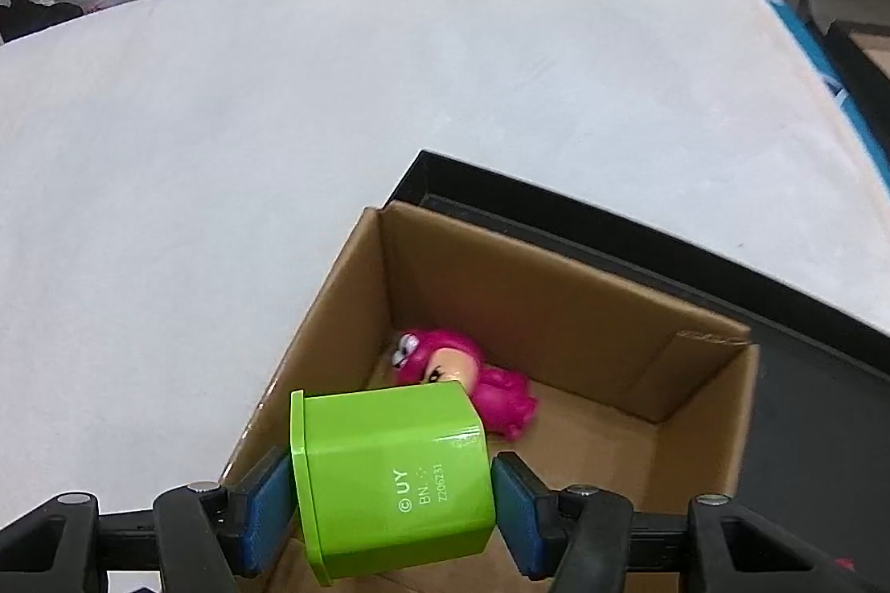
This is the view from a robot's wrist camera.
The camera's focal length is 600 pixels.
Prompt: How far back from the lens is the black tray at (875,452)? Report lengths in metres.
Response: 0.252 m

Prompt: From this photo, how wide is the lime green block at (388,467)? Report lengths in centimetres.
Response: 4.3 cm

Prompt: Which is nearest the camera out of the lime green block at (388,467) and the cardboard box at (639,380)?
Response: The lime green block

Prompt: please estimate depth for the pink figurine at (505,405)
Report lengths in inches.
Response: 9.8 in

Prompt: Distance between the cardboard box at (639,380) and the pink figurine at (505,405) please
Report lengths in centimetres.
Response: 5.8 cm

